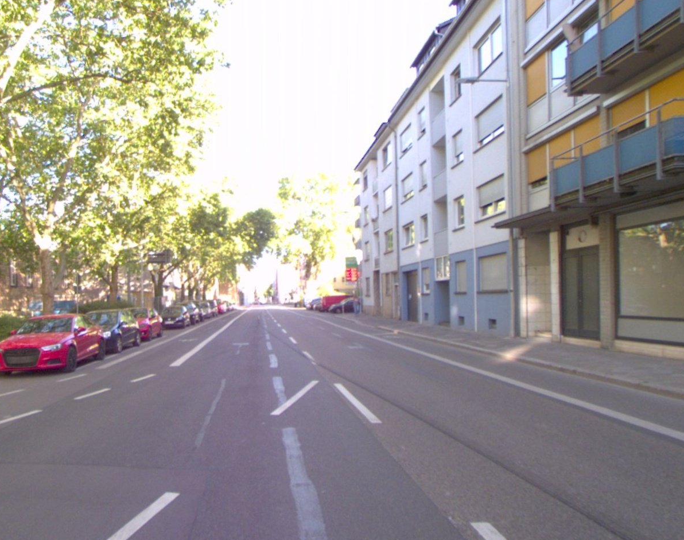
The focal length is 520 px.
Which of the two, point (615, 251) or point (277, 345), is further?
point (277, 345)

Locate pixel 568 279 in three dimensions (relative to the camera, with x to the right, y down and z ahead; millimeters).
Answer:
(6164, 332, 16169)

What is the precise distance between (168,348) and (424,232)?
1602 centimetres

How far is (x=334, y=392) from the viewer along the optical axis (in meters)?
9.21

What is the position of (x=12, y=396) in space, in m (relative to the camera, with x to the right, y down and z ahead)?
(-6.41, 2.44, 9.05)

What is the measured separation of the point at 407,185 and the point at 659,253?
19.1m

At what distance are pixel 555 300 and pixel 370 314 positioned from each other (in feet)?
85.8

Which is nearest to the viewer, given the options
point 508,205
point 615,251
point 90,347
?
point 90,347

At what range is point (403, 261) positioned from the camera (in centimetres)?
3300

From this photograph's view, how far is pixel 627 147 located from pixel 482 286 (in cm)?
1082

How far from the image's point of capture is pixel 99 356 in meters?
13.7

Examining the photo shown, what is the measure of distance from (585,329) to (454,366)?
14.5ft

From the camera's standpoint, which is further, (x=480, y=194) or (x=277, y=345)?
(x=480, y=194)

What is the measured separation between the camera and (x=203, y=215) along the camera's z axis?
31514 mm

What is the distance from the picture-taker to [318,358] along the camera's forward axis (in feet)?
47.5

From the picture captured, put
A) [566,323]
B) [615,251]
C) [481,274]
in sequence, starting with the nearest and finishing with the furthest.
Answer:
1. [615,251]
2. [566,323]
3. [481,274]

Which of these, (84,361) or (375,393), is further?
(84,361)

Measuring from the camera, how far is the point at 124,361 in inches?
566

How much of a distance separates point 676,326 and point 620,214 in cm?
304

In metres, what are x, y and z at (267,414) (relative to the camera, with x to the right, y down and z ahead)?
(-1.14, 2.13, 7.46)

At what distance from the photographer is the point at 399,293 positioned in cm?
3350

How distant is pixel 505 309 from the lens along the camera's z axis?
64.7 ft

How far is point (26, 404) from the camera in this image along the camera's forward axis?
8.16m
